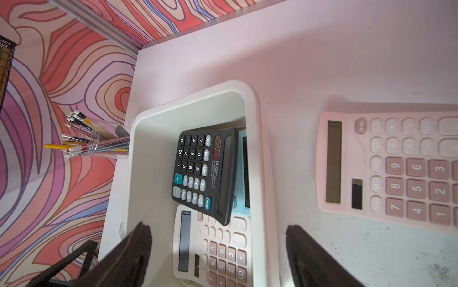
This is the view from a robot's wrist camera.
- Does the end effector need a leftward or rightward shift to align with the pink calculator at 396,169? Tell me briefly.
- Easy: right.
- How far forward until the jaws are level with the pink calculator at 396,169? No need to be exact. Tell me briefly.
- 93 mm.
